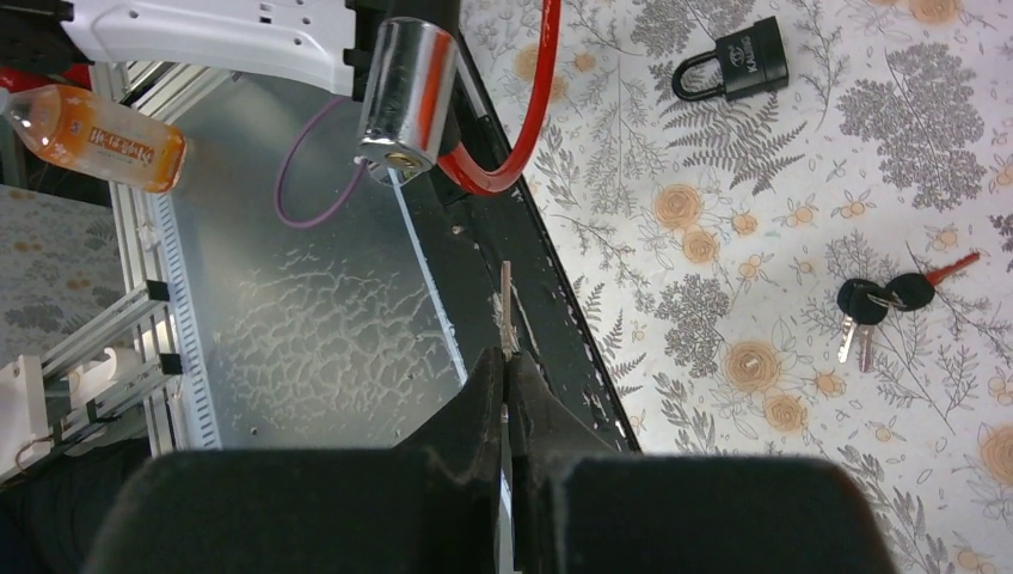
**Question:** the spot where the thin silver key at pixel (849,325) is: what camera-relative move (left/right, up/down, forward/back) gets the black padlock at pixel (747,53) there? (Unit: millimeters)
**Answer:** right by 63, down by 220, back by 31

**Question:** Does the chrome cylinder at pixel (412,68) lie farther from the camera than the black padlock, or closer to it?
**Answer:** closer

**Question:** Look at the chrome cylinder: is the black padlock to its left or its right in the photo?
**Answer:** right

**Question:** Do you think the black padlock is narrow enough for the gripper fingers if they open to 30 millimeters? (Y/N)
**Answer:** N

